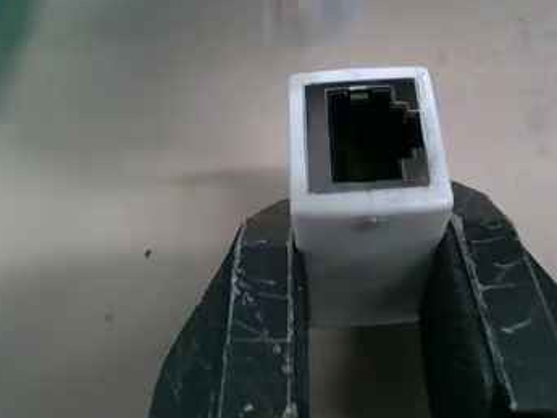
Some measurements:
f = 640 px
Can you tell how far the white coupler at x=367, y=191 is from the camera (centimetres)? Its depth is about 7.4 cm.
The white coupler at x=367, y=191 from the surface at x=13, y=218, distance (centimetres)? Roughly 7.2 cm.
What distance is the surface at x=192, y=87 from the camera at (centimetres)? It's roughly 12.6 cm from the lens.
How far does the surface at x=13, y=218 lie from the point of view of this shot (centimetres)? Maybe 11.6 cm.
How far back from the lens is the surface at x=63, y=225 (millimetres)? Looks like 114 mm.
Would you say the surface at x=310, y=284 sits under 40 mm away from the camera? no
